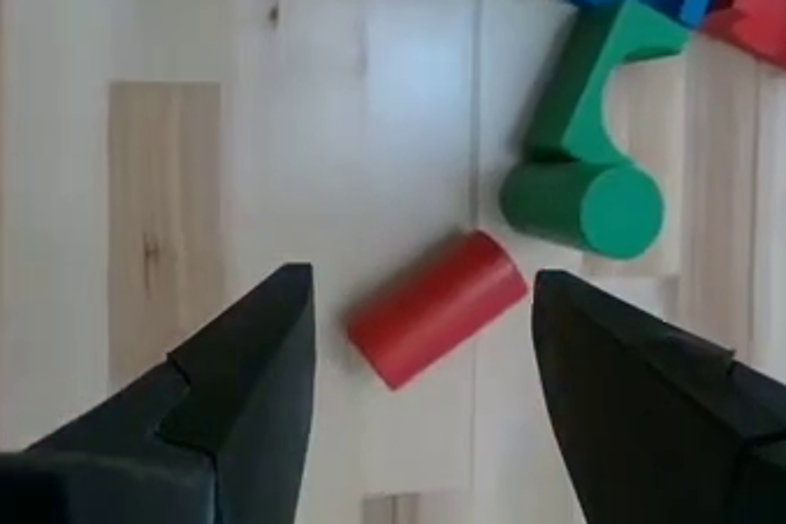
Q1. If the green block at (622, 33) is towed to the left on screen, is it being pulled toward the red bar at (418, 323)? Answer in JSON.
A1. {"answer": "yes"}

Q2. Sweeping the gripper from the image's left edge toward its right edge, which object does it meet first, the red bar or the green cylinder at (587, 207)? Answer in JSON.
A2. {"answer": "the red bar"}

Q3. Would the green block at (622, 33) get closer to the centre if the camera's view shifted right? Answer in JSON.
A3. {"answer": "yes"}

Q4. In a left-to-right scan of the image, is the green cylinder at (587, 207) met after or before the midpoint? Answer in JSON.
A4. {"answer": "after"}

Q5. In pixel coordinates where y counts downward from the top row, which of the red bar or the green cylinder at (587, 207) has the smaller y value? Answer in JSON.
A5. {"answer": "the green cylinder"}

